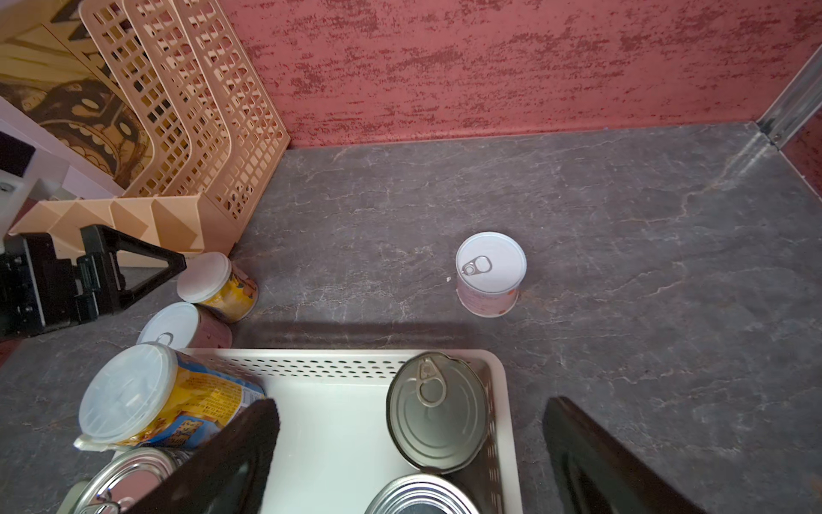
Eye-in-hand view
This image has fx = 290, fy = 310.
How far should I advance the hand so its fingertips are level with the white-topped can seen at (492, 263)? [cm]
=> 21.9 centimeters
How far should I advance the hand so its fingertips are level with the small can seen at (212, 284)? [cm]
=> 23.6 centimeters
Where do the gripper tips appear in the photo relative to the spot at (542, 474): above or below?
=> above
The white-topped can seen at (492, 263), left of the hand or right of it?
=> right
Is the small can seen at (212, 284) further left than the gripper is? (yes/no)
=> yes
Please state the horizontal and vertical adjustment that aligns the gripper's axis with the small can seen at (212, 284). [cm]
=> left 24.0 centimeters, down 10.3 centimeters
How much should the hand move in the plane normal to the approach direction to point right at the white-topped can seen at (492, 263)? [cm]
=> right 9.4 centimeters, down 6.5 centimeters
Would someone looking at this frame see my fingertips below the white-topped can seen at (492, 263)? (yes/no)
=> yes
